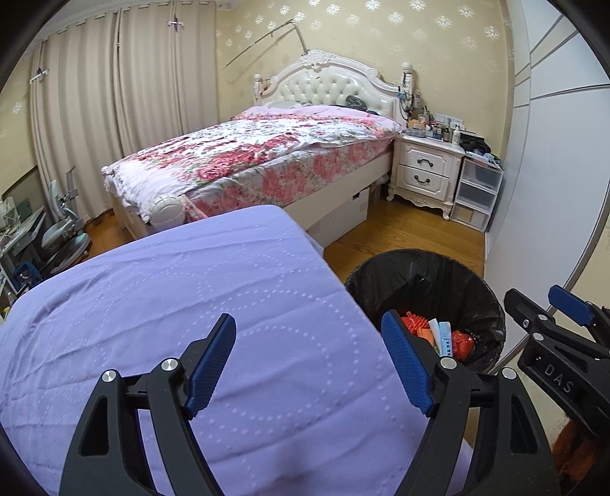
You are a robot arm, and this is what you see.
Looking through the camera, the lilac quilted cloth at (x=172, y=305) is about 8.9 inches away.
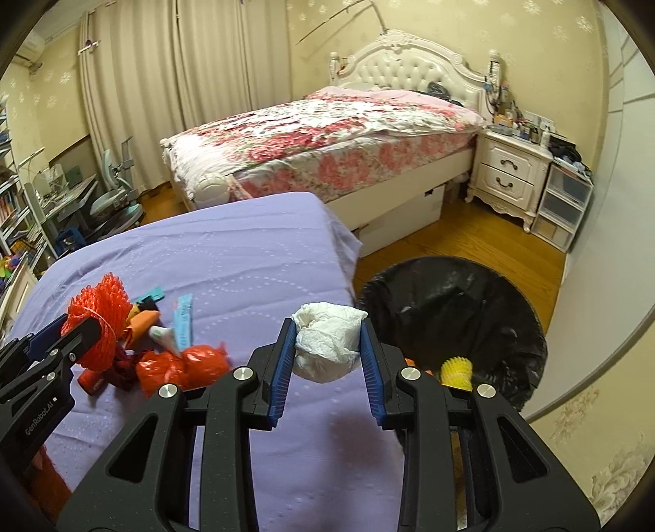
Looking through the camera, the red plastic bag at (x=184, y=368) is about 5.9 inches away.
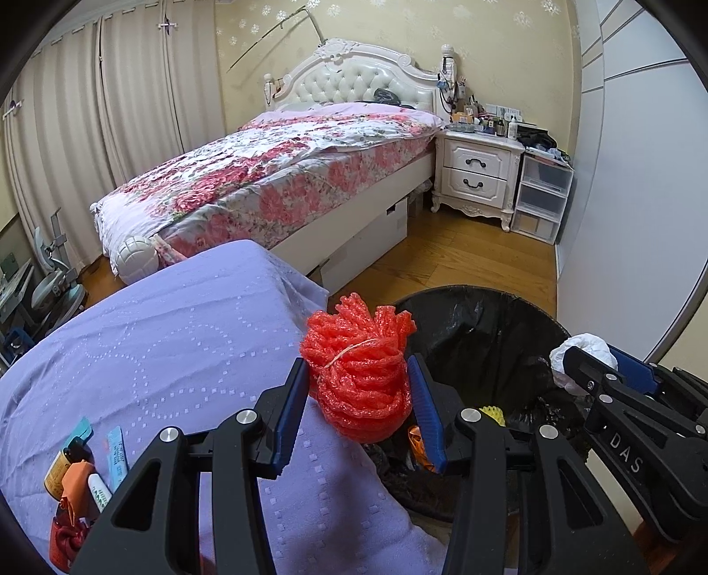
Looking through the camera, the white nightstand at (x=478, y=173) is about 53.4 inches away.
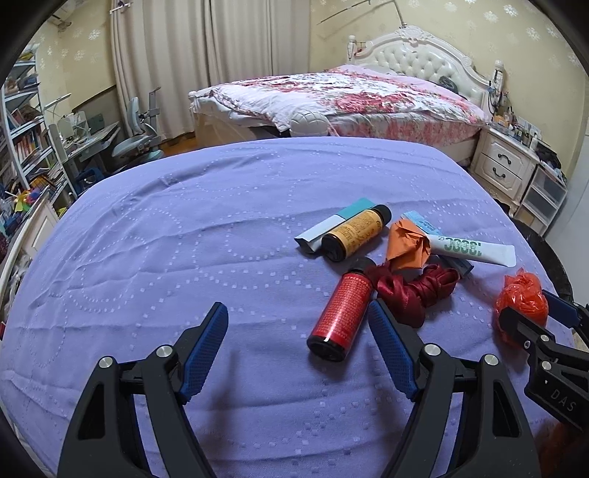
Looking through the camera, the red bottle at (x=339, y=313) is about 4.6 inches away.
